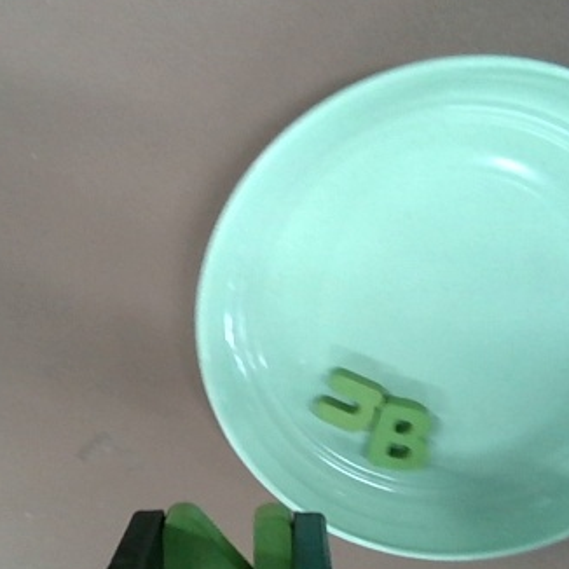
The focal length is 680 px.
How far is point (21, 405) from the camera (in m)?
0.309
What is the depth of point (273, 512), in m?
0.153
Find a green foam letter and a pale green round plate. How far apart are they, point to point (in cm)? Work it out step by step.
Green foam letter: at (199, 557), depth ≈ 14.9 cm
Pale green round plate: at (482, 234), depth ≈ 26.4 cm
Difference in the image plane ≈ 13.1 cm
Depth difference = 26.4 − 14.9 = 11.5 cm
Distance = √(difference in the image plane² + depth difference²) = √(13.1² + 11.5²) = 17.4 cm
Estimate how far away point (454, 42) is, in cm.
24.7
